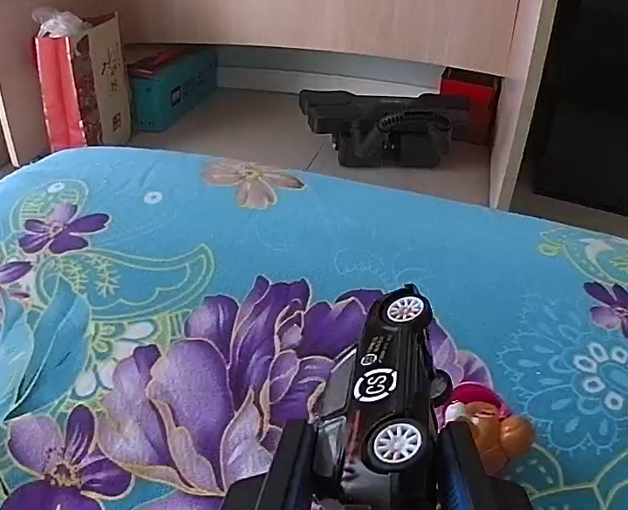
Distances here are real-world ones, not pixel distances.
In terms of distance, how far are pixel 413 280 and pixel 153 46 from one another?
56.95 inches

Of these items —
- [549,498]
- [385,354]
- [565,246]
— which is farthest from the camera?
[565,246]

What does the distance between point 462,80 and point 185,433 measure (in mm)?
1307

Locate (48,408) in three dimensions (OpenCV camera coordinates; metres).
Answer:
(-0.130, 0.071, 0.228)

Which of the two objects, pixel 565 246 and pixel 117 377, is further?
pixel 565 246

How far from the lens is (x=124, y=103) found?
4.355ft

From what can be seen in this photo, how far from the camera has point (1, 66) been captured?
3.653 feet

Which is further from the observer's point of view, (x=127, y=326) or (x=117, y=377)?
(x=127, y=326)

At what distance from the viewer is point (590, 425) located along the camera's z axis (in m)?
0.225

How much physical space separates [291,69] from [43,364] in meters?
1.467

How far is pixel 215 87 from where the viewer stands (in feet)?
5.458

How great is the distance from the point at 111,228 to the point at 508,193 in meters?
0.798

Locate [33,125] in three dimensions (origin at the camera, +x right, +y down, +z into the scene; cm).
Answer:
(-75.8, -35.4, 127.3)

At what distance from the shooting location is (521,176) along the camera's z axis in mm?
1261

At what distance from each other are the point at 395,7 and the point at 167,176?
104.4 cm

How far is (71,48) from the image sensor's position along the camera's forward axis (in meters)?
1.086

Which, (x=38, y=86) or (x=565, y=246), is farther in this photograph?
(x=38, y=86)

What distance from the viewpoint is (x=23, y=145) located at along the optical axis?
126.5 cm

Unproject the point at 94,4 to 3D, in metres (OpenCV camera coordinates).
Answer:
(-0.661, -0.743, 1.371)

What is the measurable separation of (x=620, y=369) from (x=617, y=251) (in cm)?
11.0

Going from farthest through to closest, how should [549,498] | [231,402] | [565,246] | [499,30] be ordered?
1. [499,30]
2. [565,246]
3. [231,402]
4. [549,498]

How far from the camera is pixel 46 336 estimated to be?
0.885ft

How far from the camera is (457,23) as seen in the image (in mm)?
1205
